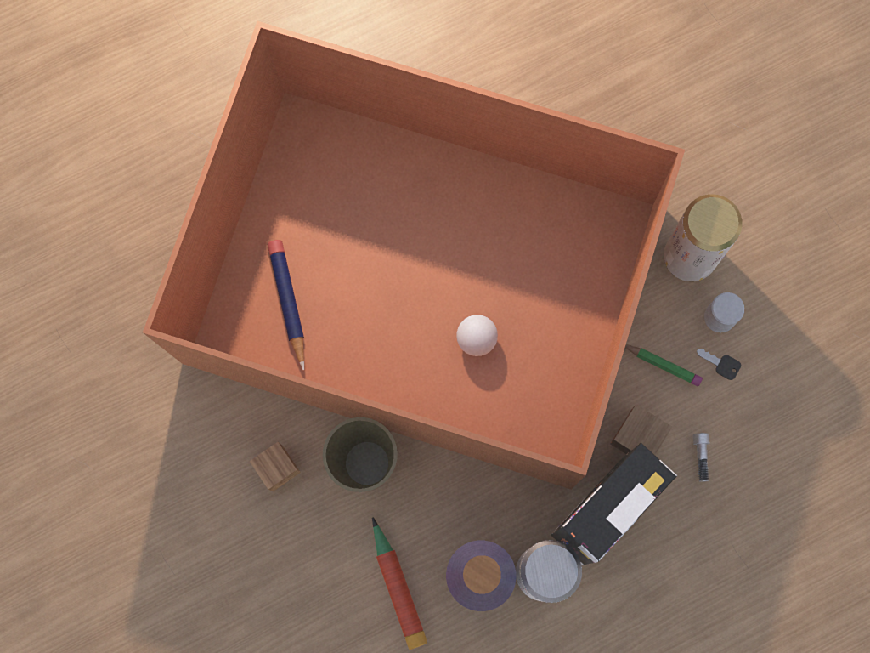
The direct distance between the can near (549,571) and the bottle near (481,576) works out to 11 cm.
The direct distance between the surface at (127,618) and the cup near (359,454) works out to 27 cm.
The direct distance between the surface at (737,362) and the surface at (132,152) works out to 64 cm.
